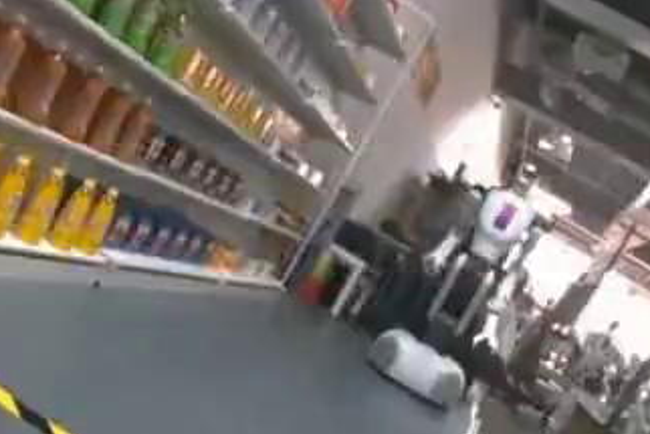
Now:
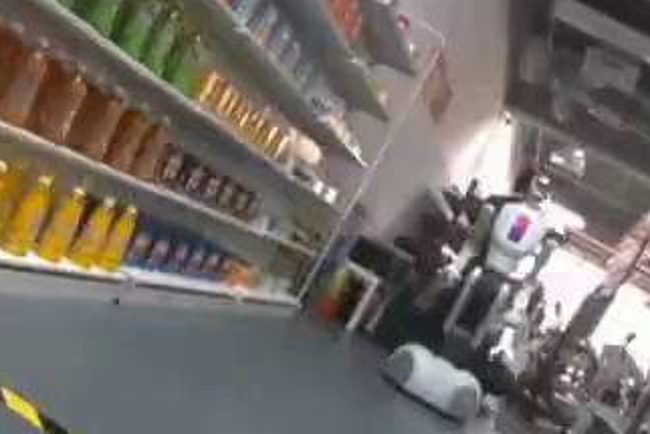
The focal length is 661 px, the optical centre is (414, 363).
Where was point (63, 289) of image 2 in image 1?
[42, 272]
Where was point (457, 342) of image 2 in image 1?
[441, 328]
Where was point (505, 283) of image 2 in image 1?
[490, 270]
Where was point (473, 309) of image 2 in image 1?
[458, 296]
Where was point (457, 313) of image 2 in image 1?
[441, 300]
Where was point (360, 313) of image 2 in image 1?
[344, 298]
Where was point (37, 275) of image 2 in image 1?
[15, 257]
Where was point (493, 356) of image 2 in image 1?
[477, 343]
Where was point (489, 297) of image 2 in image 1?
[474, 284]
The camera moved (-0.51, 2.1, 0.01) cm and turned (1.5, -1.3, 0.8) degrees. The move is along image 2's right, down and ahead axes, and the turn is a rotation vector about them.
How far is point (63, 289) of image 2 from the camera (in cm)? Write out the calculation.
Same point in image 1: (42, 272)
Lens distortion: small
With the camera's turn undone = (42, 272) rotated by (-1.5, 1.3, -0.8) degrees = (62, 296)
Disparity in y = 296 - 289 = 7 px, too small to triangulate
Depth ≈ 227.1 cm
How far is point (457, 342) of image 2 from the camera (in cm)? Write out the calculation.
Same point in image 1: (441, 328)
Lens distortion: small
With the camera's turn undone = (441, 328) rotated by (-1.5, 1.3, -0.8) degrees = (456, 345)
Disparity in y = 345 - 342 = 3 px, too small to triangulate
Depth ≈ 475.2 cm
